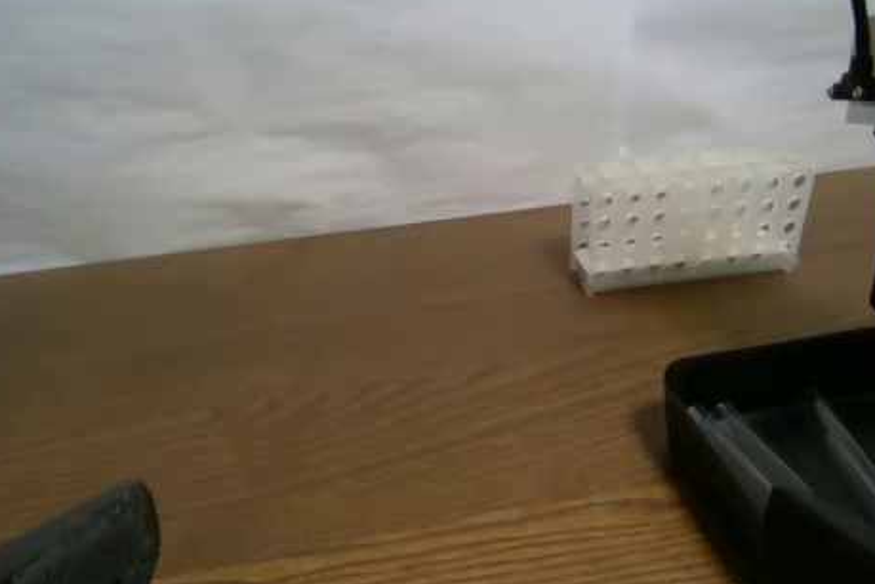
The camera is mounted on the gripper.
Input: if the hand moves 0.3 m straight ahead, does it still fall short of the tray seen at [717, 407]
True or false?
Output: False.
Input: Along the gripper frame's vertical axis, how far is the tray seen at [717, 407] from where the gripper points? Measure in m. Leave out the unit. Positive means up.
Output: -0.138
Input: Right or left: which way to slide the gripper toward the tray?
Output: right
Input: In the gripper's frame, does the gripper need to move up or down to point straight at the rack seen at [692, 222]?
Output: down
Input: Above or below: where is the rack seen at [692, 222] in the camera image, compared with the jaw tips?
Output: Above.
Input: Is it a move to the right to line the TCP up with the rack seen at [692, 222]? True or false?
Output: True.
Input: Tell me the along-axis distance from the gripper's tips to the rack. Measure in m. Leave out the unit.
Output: 0.388
